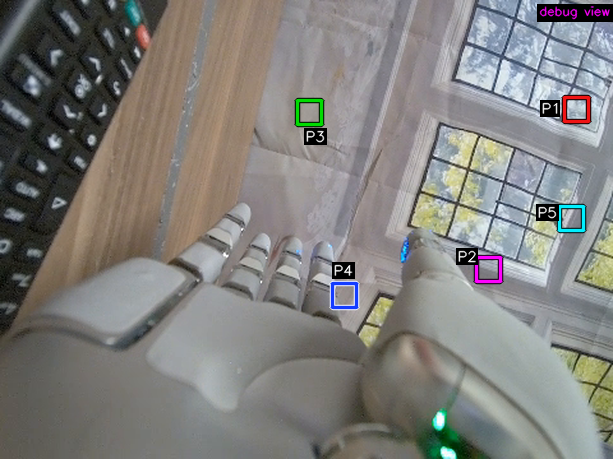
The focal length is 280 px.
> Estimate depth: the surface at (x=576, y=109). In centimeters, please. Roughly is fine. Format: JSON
{"estimate_cm": 50}
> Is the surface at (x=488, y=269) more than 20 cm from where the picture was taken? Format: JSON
{"estimate": true}
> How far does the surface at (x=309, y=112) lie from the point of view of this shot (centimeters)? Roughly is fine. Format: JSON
{"estimate_cm": 48}
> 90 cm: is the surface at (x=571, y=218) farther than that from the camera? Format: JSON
{"estimate": false}
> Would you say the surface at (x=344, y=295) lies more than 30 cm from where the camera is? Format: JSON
{"estimate": true}
